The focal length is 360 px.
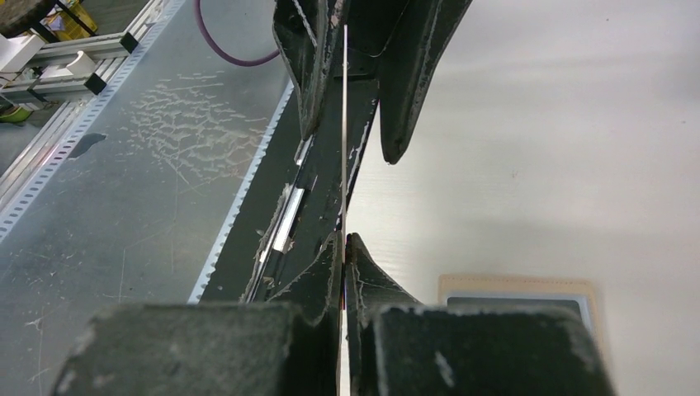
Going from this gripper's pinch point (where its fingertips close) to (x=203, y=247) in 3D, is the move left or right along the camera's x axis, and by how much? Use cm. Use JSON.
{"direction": "left", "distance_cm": 14.6}

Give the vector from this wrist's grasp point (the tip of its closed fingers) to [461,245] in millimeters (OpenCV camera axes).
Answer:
(93, 21, 139)

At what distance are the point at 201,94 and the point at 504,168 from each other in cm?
41.8

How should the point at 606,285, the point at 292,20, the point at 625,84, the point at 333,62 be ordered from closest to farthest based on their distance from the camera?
the point at 333,62, the point at 292,20, the point at 606,285, the point at 625,84

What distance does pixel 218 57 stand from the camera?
55.0 centimetres

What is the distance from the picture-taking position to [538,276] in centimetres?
26.0

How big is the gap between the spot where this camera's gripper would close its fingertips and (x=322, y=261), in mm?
42

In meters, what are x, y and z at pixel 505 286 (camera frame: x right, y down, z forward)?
(0.116, 0.065, 0.262)

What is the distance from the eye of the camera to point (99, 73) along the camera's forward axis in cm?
64.0

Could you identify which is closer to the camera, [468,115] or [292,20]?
[292,20]

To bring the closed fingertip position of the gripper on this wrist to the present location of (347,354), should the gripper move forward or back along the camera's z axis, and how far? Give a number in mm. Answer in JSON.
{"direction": "back", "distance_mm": 100}

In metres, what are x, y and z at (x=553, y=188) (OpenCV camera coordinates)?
(0.168, -0.009, 0.291)

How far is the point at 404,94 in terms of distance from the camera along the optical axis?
0.14m

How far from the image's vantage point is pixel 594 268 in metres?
0.25

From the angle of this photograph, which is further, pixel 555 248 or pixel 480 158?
pixel 480 158

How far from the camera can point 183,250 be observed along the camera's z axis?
14.47 inches

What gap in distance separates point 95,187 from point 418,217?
0.43 metres

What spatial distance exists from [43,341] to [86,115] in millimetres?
378

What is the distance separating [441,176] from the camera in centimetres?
32.8

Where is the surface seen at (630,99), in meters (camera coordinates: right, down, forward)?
(0.249, -0.088, 0.312)

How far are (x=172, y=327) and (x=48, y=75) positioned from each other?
34.87 inches

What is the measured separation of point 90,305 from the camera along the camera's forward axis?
0.37 meters

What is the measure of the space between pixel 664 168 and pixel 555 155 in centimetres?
7.5

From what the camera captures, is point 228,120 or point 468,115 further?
point 228,120

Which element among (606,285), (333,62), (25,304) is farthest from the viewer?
(25,304)

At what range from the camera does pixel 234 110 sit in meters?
0.47

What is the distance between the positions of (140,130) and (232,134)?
167 mm
